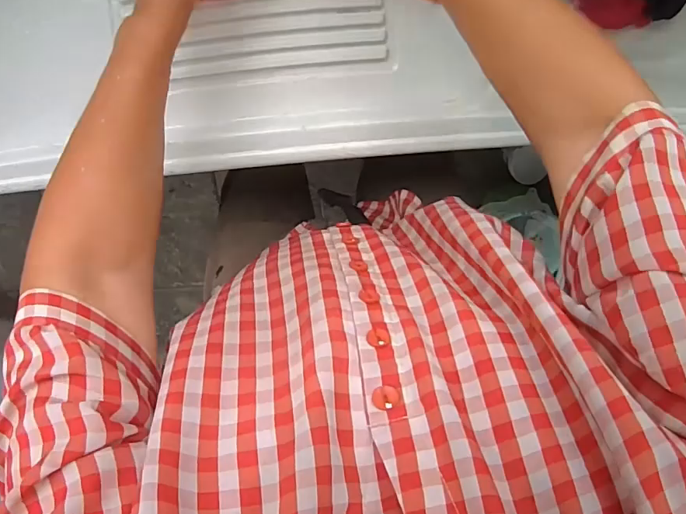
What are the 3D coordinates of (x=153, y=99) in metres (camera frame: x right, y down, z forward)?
(-0.133, -0.110, 0.305)

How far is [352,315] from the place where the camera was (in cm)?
26.1

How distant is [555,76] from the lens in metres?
0.25

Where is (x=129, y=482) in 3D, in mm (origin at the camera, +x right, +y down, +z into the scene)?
(-90, 104, 179)

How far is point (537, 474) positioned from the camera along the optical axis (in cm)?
17.5

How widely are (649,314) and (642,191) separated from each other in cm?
6.1

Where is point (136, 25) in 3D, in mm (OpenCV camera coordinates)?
(-147, -167, 292)

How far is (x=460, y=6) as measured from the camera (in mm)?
276

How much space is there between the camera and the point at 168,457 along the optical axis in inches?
7.33

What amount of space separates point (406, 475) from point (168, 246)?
1342 mm

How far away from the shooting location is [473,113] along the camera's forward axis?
0.45m

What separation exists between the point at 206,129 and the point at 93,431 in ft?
1.05

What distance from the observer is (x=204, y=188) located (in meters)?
1.30

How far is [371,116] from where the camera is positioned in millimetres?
442

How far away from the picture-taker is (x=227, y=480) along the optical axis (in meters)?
0.19
